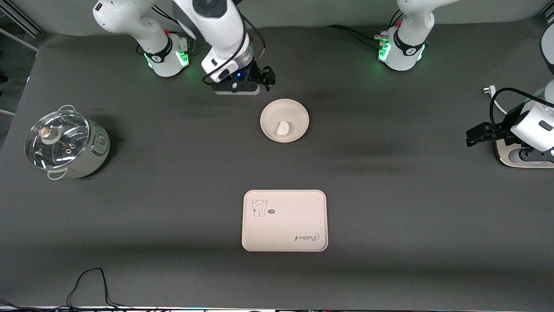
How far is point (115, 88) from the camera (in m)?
1.26
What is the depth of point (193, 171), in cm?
110.7
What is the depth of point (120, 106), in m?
1.23
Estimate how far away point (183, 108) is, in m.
1.21
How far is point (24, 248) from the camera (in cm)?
103.8
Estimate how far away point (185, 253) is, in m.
1.00
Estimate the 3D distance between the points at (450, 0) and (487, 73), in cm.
47.6
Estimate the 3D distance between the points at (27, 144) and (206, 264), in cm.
80.2
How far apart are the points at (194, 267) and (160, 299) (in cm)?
14.7
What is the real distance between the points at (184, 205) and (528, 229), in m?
1.22
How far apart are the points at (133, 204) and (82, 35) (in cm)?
92.3
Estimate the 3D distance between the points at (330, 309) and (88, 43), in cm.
156.9
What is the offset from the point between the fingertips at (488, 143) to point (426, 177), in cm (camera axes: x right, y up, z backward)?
4.1, -11.1, -36.6
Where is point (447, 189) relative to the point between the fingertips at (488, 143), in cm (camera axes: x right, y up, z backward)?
10.8, -15.3, -34.6
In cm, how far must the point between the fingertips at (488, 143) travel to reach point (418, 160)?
39.5
